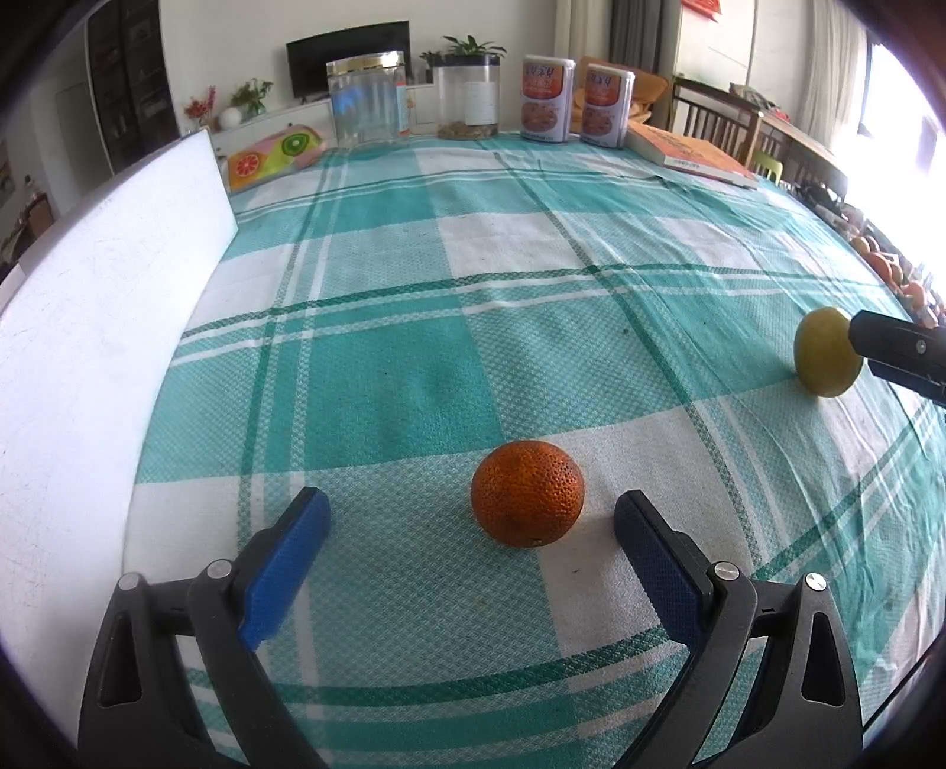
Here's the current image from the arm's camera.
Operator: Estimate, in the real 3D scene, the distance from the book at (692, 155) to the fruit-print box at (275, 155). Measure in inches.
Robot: Roughly 20.7 in in a straight line.
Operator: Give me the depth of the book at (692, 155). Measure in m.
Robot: Looks like 0.350 m.
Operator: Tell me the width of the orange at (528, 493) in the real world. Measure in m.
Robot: That'd be about 0.032 m.
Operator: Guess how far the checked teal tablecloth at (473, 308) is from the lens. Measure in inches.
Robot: I'd estimate 6.7 in.
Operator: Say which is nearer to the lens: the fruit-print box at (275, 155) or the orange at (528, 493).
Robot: The orange is the nearer one.
